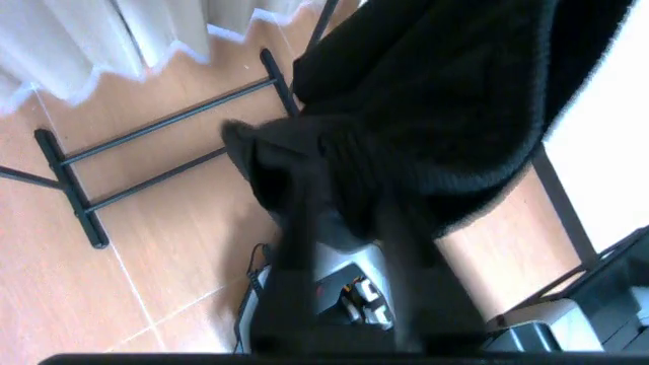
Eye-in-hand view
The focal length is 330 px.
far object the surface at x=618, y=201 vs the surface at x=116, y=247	surface at x=618, y=201
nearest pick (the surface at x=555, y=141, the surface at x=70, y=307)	surface at x=70, y=307
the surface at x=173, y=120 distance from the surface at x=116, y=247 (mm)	444
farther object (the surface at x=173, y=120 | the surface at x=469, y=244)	surface at x=469, y=244
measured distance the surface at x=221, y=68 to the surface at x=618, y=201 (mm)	1577
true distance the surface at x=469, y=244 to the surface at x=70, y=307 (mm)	1380
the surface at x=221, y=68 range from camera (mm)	1190
